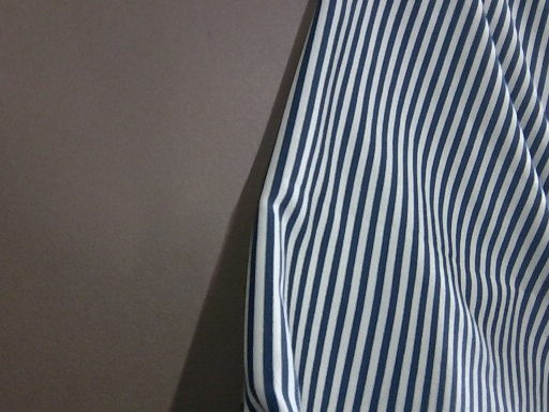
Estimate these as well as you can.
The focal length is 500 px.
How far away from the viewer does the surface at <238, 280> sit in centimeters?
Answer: about 18.2cm
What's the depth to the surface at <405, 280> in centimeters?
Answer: about 19.9cm
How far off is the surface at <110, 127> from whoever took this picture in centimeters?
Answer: about 16.8cm
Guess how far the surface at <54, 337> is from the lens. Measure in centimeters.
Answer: about 15.1cm
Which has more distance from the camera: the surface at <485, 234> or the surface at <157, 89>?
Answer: the surface at <485, 234>
